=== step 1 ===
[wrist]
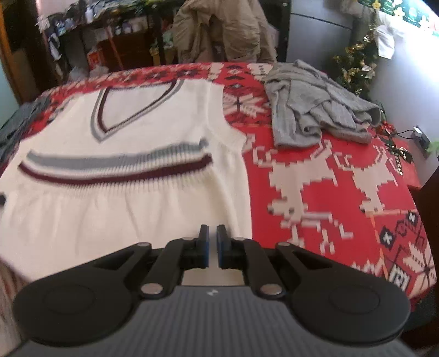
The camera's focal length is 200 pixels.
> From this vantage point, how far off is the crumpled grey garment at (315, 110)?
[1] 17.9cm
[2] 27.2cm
2
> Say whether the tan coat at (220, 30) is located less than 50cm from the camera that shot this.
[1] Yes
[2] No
2
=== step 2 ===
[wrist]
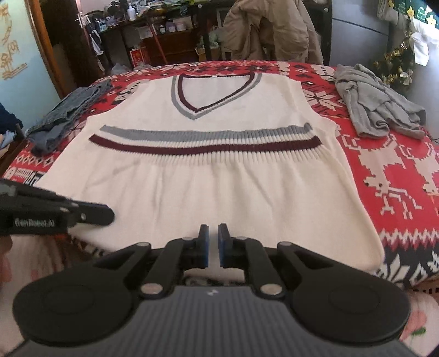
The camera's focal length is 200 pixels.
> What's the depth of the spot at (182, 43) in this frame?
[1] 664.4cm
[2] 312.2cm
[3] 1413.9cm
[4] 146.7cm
4
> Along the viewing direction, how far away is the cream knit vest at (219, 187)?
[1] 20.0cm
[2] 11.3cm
1
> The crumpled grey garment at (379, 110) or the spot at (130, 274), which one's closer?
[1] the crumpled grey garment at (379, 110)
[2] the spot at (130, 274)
2
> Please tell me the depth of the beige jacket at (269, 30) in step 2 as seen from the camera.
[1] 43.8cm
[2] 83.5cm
2
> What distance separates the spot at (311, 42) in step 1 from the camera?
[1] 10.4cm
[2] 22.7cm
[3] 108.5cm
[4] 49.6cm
3
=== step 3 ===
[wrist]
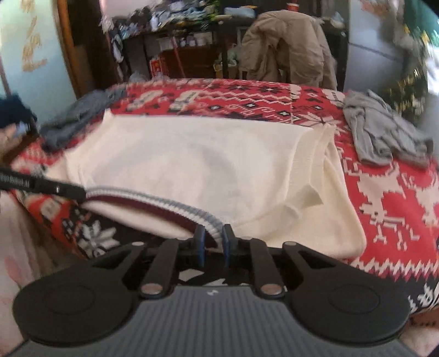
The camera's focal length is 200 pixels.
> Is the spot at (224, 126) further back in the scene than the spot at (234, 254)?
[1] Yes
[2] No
1
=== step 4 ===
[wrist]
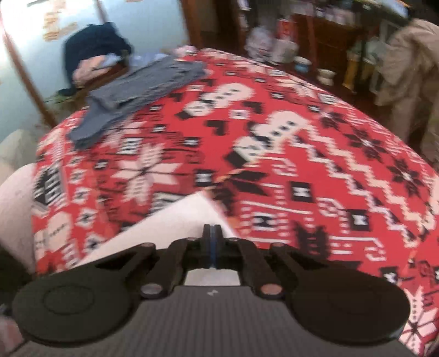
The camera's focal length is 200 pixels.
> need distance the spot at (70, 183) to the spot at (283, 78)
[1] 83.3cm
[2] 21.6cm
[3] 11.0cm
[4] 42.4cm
4
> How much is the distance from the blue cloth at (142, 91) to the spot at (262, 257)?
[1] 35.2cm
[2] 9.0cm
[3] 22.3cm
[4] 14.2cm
1
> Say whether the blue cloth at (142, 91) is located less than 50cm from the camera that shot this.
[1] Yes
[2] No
1
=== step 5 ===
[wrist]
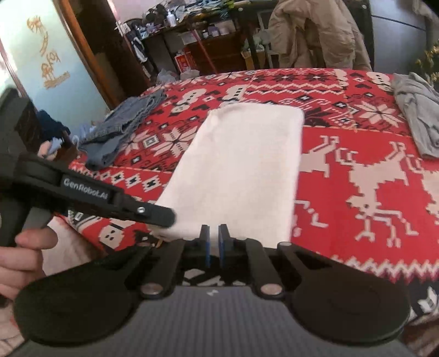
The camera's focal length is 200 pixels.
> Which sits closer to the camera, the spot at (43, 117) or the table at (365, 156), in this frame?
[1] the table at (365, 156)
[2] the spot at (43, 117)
1
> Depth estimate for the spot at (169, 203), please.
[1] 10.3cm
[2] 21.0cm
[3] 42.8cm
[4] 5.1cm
2
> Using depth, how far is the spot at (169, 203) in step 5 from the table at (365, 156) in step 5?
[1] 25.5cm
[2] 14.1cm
1
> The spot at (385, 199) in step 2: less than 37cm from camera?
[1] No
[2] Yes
2
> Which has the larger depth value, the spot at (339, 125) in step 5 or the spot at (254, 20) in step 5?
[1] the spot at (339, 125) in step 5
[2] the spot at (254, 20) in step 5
2
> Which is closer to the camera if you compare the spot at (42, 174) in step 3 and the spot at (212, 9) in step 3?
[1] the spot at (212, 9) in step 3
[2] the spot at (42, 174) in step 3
2
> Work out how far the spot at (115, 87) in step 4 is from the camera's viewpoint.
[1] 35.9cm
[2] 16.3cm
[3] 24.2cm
1
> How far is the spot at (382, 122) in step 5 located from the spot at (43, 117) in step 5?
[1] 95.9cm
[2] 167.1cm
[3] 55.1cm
2
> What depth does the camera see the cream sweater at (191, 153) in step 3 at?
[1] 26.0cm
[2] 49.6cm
1
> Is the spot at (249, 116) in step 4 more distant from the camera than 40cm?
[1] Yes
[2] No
2
